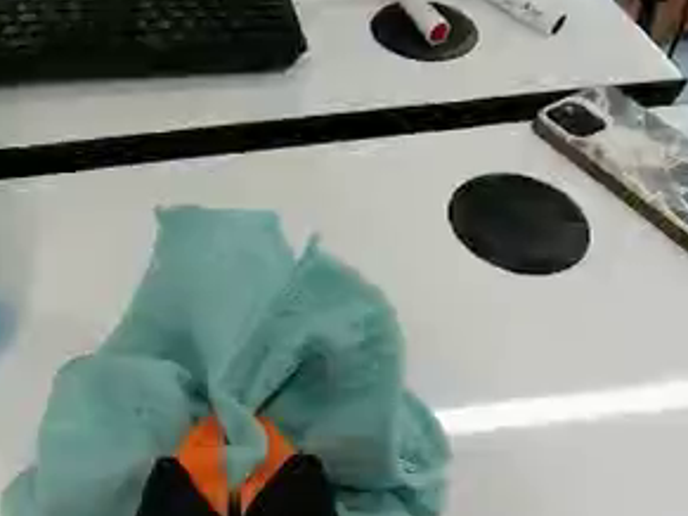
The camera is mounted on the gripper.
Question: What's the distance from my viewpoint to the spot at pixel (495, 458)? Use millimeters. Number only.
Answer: 300

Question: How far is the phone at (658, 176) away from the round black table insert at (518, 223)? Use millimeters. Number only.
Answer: 108

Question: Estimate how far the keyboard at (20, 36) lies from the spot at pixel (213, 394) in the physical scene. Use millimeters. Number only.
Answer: 403

